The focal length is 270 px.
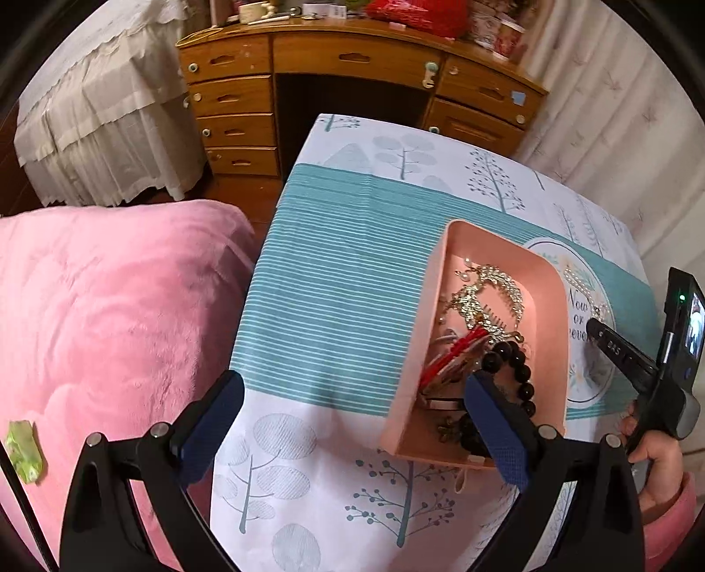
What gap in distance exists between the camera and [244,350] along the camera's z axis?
18.7 centimetres

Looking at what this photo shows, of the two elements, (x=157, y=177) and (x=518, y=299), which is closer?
(x=518, y=299)

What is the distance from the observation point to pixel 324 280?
21.6 centimetres

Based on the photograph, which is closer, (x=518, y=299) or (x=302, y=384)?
(x=302, y=384)

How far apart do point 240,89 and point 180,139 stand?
360 mm

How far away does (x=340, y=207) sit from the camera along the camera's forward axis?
0.247 m

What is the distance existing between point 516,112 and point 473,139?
0.625 feet

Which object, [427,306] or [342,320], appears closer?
[427,306]

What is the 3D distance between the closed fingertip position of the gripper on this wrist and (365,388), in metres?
0.063

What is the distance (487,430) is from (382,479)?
0.114 meters

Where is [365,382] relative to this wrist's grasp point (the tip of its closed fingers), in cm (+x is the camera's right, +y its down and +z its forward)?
(1.1, 2.6, 5.6)

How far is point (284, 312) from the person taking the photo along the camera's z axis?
0.662ft

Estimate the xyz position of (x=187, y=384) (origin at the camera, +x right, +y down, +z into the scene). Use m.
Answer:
(-0.238, 0.127, 0.329)

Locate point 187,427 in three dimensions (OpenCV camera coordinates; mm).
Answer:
(-52, 42, 68)

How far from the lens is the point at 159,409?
11.43 inches

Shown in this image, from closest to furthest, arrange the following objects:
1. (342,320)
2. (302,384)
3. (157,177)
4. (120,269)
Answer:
1. (302,384)
2. (342,320)
3. (120,269)
4. (157,177)

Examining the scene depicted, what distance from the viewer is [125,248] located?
341 mm

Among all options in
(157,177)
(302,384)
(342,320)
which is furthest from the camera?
(157,177)

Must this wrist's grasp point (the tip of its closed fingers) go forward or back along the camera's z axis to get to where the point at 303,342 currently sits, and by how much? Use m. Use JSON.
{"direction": "forward", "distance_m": 0.064}

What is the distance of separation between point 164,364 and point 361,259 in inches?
12.62

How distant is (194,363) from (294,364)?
0.254m

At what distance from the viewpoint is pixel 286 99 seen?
0.735m

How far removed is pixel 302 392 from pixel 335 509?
9.2 cm

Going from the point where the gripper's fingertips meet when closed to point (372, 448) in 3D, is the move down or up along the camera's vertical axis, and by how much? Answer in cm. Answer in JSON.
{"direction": "down", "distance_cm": 7.0}

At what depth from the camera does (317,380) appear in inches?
7.28

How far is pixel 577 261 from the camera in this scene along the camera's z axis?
26.2 centimetres

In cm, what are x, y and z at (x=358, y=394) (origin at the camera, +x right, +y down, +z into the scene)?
(0.5, 6.8, 18.3)
